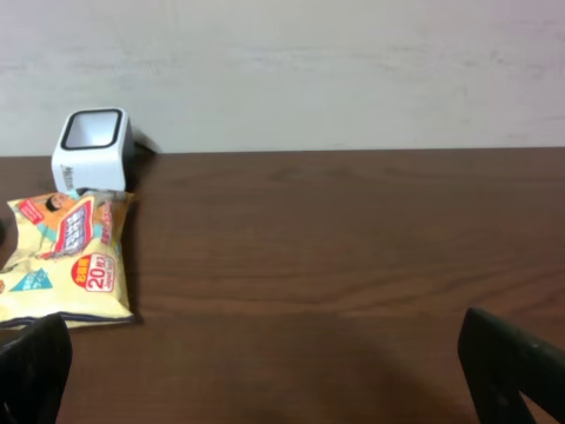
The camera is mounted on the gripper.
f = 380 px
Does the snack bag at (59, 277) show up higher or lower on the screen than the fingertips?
Higher.

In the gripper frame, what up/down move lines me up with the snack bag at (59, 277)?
10.1 cm down.

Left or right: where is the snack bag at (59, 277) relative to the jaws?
Left.

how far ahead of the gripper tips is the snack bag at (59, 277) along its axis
17.7 cm.

